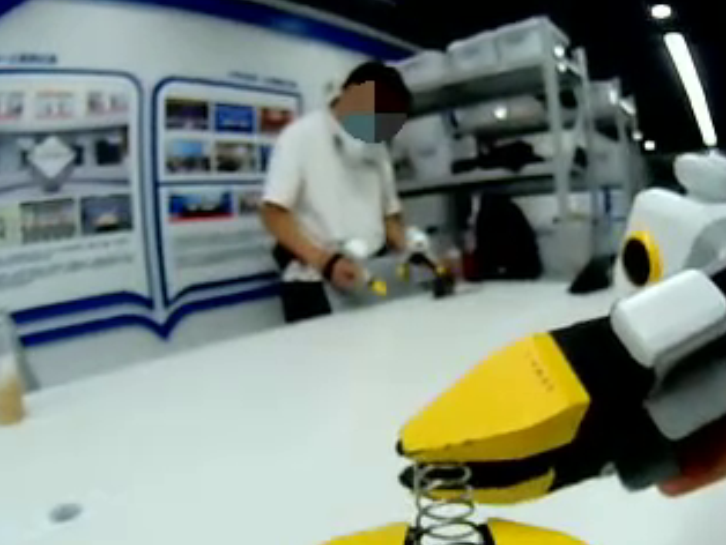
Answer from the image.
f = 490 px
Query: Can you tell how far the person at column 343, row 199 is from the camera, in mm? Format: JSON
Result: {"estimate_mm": 1620}
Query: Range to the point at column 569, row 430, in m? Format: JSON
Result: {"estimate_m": 0.114}
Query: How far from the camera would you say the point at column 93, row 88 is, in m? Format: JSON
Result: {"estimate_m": 1.897}
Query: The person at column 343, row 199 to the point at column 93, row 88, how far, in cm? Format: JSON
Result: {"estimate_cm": 136.0}
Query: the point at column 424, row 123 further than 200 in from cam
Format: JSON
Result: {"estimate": false}
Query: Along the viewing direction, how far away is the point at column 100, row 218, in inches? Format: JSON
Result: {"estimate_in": 77.8}
